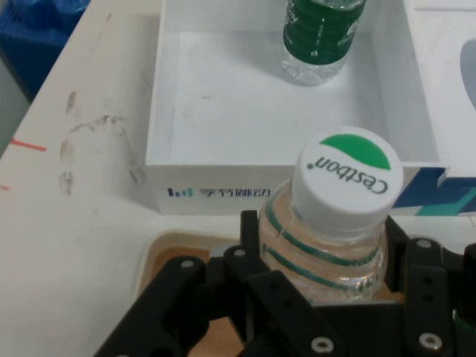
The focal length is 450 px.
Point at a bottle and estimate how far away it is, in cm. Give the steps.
Pixel: (320, 26)
Edge pixels: (283, 39), (350, 43)
Size in pixels = sqrt((350 - 283)^2 + (43 - 39)^2) = 67 px
Real size ≈ 5.6 cm
Distance = focal length * real size / size in pixels = 450 * 5.6 / 67 = 37.6 cm
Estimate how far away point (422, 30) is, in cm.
35.5
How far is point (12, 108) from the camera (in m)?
0.636
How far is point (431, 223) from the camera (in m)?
0.362
